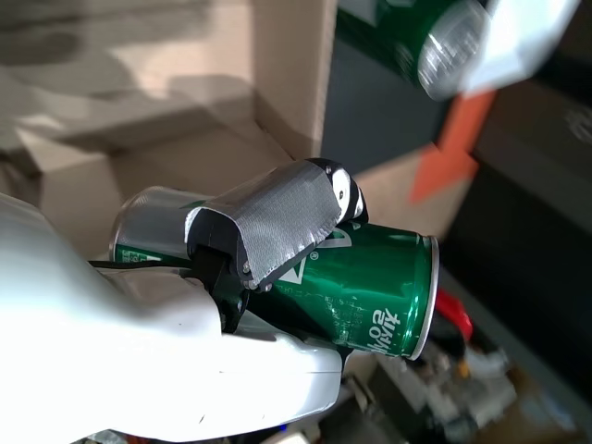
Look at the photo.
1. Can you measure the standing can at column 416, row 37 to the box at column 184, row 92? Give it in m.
Estimated: 0.163 m.
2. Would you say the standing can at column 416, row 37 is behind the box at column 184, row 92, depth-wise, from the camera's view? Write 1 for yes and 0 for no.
0
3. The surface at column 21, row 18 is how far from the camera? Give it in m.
The camera is 0.194 m from the surface at column 21, row 18.
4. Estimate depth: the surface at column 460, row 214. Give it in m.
The surface at column 460, row 214 sits about 2.784 m away.
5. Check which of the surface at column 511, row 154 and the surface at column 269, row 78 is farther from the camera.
The surface at column 511, row 154 sits farther back.
